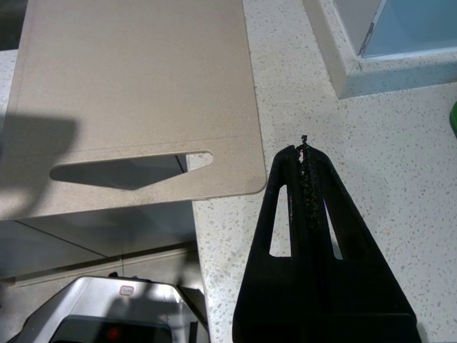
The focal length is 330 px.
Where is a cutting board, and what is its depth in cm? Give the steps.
Location: (132, 89)
Endpoints: (9, 102), (251, 76)
Size in pixels = √((251 - 9)² + (102 - 76)²) = 243 px
True size ≈ 23.9 cm
Depth = focal length × true size / size in pixels = 330 × 23.9 / 243 = 32.5 cm
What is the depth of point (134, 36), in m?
0.364
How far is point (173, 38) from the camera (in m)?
0.368
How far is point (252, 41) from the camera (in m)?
0.384
